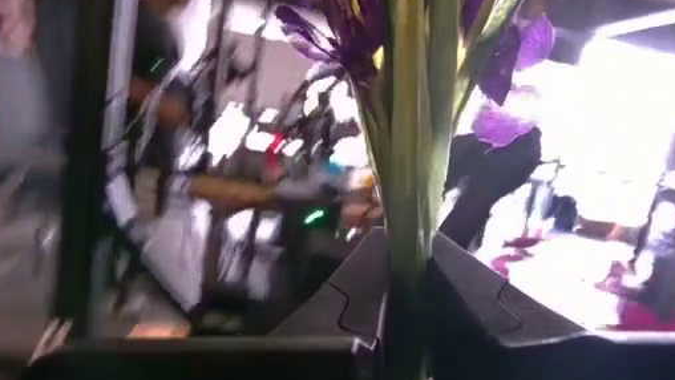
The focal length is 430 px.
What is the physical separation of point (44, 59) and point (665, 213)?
16.020 ft

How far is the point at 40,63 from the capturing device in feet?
10.042

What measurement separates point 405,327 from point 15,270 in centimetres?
303.5

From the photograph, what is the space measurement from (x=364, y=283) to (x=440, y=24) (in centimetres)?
5.3

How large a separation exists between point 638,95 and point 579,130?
57.8cm

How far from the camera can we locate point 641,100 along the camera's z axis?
3.672 meters

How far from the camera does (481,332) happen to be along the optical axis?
2.34 inches

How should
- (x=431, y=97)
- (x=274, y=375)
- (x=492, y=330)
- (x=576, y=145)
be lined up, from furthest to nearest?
(x=576, y=145) → (x=431, y=97) → (x=492, y=330) → (x=274, y=375)

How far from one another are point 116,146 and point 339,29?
0.425 meters

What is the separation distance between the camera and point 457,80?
0.089 metres

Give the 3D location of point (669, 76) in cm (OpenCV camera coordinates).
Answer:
(292.1, -99.9, 352.6)

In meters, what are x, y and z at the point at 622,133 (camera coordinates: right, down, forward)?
(2.639, -0.521, 3.766)

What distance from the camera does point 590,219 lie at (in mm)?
3968

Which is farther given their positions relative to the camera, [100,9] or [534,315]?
[100,9]

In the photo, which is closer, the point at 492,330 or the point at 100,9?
the point at 492,330

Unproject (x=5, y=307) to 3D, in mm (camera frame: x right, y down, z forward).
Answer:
(-1569, 558, 2179)

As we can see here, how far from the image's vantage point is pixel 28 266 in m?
2.578

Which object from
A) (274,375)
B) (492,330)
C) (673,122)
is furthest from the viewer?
(673,122)

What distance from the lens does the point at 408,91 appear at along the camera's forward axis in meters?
0.088

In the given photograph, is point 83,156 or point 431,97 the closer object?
point 431,97

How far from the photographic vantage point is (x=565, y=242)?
413.1cm

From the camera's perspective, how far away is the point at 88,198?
0.444 m

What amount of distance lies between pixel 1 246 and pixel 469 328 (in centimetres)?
338.4
